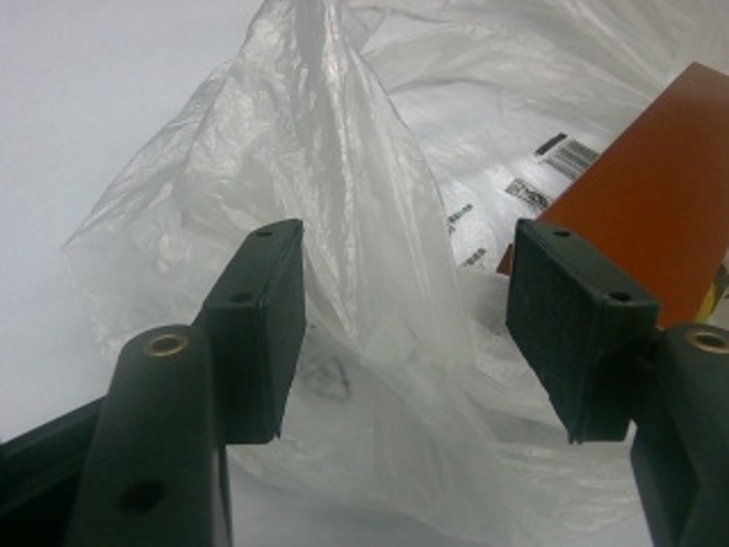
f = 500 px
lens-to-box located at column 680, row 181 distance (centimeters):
16.4
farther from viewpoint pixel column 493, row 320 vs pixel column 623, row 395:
pixel column 493, row 320
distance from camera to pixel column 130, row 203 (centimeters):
15.2
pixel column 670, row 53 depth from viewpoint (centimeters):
26.7
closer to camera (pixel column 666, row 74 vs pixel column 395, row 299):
pixel column 395, row 299
